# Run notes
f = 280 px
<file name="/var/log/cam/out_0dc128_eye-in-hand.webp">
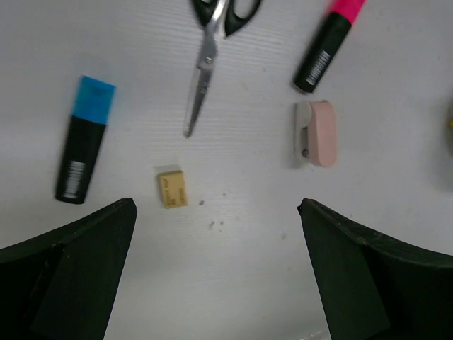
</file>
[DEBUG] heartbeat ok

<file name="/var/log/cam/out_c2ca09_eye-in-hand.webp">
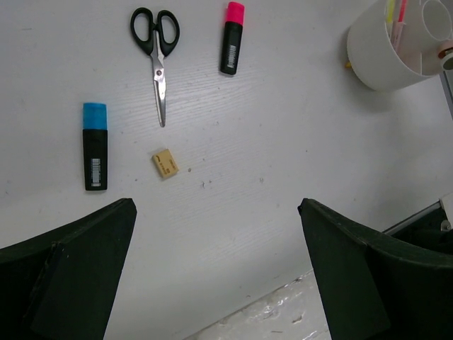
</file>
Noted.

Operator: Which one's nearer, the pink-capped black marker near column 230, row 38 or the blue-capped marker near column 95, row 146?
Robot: the blue-capped marker
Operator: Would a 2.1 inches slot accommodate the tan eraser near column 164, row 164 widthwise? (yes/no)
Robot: yes
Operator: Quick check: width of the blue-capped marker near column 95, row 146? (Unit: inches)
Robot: 1.1 inches
